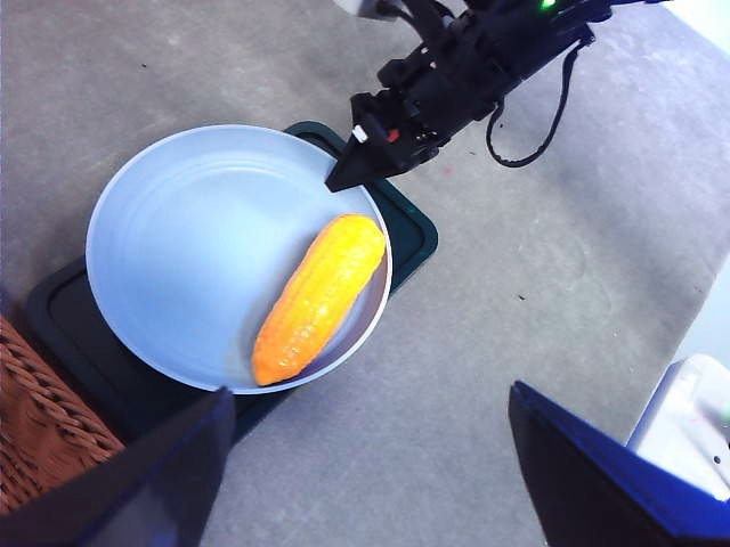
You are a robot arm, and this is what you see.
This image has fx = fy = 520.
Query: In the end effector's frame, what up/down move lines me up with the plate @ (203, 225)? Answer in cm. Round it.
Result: In the gripper's own frame, the vertical correction needed to align with the plate @ (203, 225) is 3 centimetres down.
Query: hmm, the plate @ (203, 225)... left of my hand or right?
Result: That's left.
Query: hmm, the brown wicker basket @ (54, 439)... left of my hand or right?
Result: That's left.
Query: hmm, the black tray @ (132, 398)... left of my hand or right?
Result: That's left.
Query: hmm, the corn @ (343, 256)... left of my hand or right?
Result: That's left.
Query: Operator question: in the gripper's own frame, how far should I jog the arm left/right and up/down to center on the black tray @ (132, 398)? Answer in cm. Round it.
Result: The alignment correction needed for the black tray @ (132, 398) in the end effector's frame is 15 centimetres to the left and 12 centimetres down.
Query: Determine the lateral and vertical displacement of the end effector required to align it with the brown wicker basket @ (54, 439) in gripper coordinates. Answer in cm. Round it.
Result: Shift 17 centimetres to the left and 11 centimetres down.
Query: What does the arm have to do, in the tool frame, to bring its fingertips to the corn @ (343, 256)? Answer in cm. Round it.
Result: The TCP reaches the corn @ (343, 256) after a tool-frame translation of 2 centimetres to the left, 4 centimetres down and 23 centimetres forward.
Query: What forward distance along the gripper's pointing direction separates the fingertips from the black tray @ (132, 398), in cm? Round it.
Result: 17 centimetres along the approach axis.
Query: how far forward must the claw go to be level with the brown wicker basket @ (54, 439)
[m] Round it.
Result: Roughly 0.12 metres.
